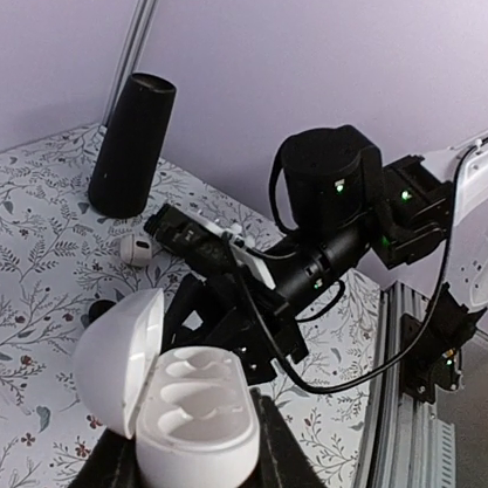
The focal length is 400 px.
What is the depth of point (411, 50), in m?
0.592
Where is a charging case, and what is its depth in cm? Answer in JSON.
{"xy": [181, 400], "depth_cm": 7.4}
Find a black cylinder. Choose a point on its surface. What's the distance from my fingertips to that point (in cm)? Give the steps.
Where the fingertips would meet: pixel (196, 413), depth ≈ 9.4 cm
Black cylinder: pixel (137, 125), depth ≈ 53.7 cm
Ahead = object depth - fingertip depth = 53.7 - 9.4 = 44.3 cm
Right of the fingertips ≈ -8.0 cm
Down from the fingertips ≈ -16.9 cm
Straight-line distance = √(ahead² + right² + down²) = √(44.3² + (-8.0)² + (-16.9)²) = 48.1 cm
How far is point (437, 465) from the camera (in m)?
0.391
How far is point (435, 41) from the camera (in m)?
0.566
